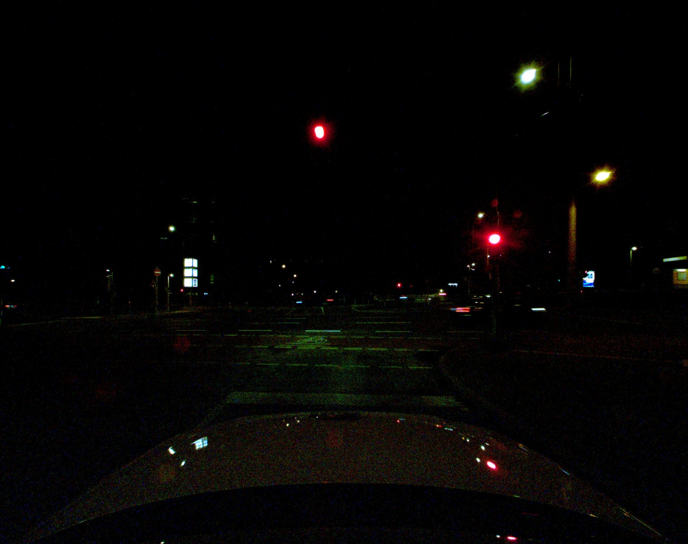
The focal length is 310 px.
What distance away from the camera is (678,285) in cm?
3340

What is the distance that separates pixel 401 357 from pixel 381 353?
0.68m

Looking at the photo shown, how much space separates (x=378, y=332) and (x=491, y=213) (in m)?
6.11

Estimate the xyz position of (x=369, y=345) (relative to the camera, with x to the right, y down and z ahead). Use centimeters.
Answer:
(75, 223, 958)

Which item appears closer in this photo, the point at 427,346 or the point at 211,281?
the point at 427,346

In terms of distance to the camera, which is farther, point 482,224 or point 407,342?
point 482,224

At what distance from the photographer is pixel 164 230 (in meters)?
59.4

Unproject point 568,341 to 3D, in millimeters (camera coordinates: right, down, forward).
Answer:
(6455, 2004, 9297)

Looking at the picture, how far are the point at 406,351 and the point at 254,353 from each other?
4.13 metres

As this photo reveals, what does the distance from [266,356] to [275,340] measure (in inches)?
119

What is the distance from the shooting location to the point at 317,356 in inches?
302

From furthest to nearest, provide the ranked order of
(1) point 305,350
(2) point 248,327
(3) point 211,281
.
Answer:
(3) point 211,281 > (2) point 248,327 > (1) point 305,350

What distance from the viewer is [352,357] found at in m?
7.74

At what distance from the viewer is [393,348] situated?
9.03 metres

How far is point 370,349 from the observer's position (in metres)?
8.86

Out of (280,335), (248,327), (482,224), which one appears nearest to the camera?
(280,335)

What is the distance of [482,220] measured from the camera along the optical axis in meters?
50.9

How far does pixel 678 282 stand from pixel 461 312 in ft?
111

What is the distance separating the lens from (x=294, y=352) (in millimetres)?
8360

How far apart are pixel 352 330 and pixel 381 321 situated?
409cm

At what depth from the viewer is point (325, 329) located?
13.7 metres

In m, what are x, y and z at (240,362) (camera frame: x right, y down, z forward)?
(-2.36, 2.02, 6.91)

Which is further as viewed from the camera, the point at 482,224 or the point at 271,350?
the point at 482,224
